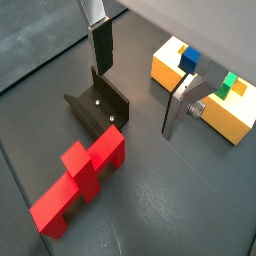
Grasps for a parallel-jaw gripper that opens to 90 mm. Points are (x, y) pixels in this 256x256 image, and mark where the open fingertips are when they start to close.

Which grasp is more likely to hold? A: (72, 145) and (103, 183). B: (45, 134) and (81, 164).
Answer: A

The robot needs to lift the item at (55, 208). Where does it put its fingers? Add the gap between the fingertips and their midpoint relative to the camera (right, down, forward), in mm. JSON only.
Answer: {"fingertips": [[71, 141], [88, 205]], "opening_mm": 84, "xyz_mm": [-68, 49, 234]}

